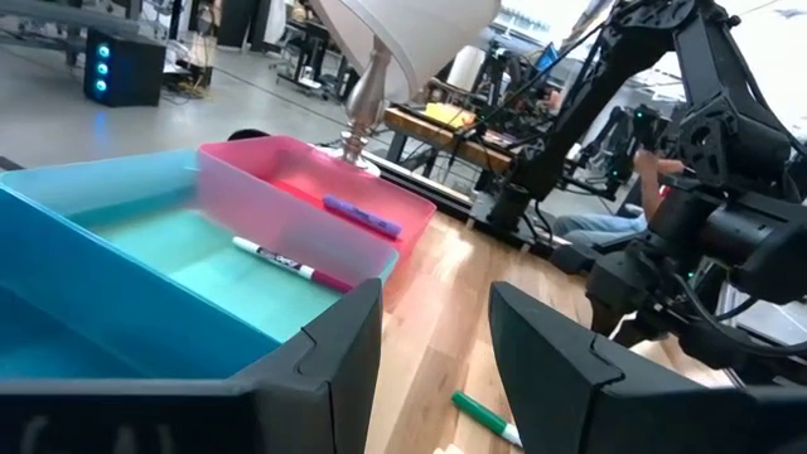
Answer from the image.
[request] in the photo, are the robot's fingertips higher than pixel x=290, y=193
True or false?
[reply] False.
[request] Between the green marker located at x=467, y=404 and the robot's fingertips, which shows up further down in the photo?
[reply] In the photo, the green marker located at x=467, y=404 appears further down.
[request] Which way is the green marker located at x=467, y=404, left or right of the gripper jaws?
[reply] I'm going with right.
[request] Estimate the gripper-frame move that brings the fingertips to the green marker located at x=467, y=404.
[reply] Shift 3.9 centimeters right, 18.7 centimeters down and 16.4 centimeters forward.
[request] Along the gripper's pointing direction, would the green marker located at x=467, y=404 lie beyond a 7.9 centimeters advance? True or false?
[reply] True
